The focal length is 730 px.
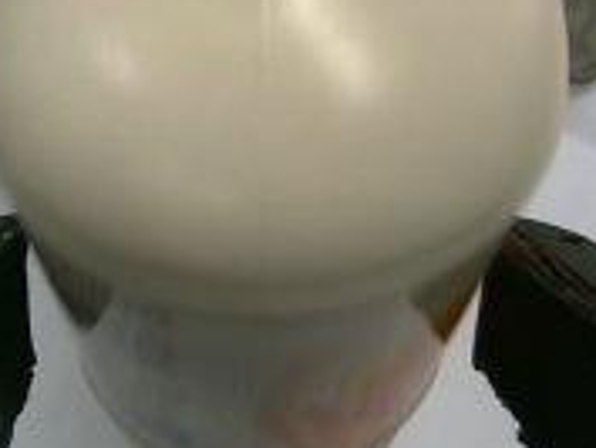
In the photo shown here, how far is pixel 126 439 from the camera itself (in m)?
0.212

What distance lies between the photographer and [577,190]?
272 millimetres

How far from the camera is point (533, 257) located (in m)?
0.093

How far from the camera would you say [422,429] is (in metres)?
0.221

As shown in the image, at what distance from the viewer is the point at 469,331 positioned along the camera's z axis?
238mm

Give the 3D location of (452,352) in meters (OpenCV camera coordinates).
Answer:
(0.046, 0.039, 0.234)

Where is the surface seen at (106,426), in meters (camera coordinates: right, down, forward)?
(-0.058, 0.061, 0.214)

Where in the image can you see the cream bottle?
(271, 55)

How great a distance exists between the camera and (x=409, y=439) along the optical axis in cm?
21.9

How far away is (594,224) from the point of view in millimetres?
264

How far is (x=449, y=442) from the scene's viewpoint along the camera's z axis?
219 millimetres
